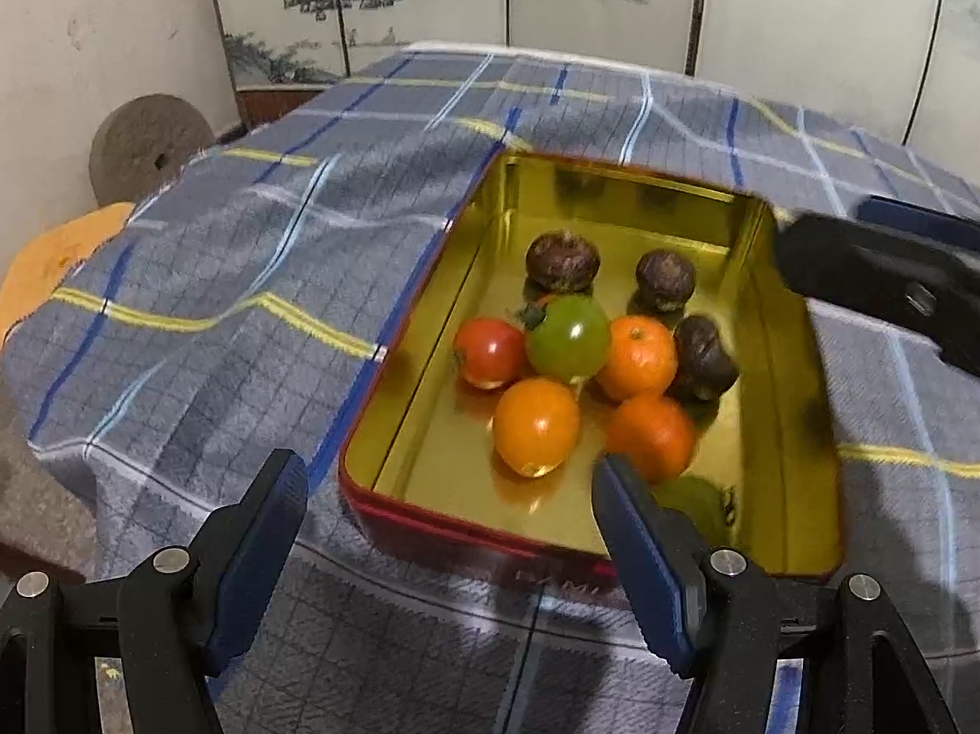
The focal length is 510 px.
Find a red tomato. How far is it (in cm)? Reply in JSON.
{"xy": [489, 352], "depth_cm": 21.7}
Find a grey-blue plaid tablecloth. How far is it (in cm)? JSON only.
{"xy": [246, 260], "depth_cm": 31.6}
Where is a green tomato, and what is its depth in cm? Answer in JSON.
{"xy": [568, 337], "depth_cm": 19.6}
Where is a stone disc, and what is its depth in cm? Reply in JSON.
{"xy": [146, 144], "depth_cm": 128.9}
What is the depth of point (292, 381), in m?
0.237
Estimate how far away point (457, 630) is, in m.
0.159
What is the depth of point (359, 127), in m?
0.464
